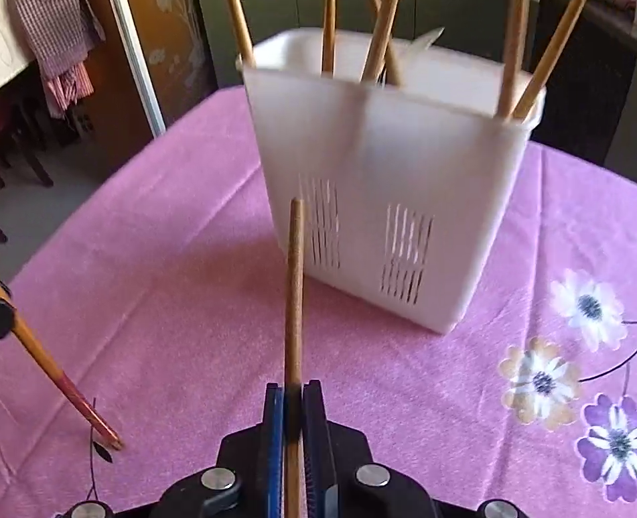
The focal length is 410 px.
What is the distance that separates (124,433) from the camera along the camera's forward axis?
8.68 inches

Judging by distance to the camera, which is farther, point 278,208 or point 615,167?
point 615,167

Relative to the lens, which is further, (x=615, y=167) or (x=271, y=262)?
(x=615, y=167)

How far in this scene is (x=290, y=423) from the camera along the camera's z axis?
0.365 feet

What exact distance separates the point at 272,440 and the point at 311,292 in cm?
19.9

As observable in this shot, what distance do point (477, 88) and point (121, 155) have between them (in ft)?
5.012

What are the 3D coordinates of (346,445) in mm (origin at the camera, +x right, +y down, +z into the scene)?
(7, 45, 92)

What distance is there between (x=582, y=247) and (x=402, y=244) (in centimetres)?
20.5

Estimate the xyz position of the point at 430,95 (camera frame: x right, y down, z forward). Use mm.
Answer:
(60, -87, 201)

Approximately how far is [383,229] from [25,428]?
27.4cm

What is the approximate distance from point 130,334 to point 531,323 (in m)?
0.286

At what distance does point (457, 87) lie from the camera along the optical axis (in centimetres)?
19.1

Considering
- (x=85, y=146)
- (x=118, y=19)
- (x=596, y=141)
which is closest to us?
(x=596, y=141)

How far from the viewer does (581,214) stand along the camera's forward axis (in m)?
0.335

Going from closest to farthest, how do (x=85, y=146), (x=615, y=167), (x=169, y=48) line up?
1. (x=615, y=167)
2. (x=169, y=48)
3. (x=85, y=146)

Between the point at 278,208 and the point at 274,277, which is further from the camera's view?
the point at 274,277

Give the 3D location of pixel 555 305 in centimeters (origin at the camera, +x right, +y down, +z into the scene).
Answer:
(17.7, 3.0, 26.9)

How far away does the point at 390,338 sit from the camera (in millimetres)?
260

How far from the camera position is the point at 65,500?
18.8 cm

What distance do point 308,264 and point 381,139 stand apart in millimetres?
126

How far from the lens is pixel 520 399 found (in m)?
0.224

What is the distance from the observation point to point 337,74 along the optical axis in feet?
0.732

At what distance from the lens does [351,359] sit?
25.2 centimetres
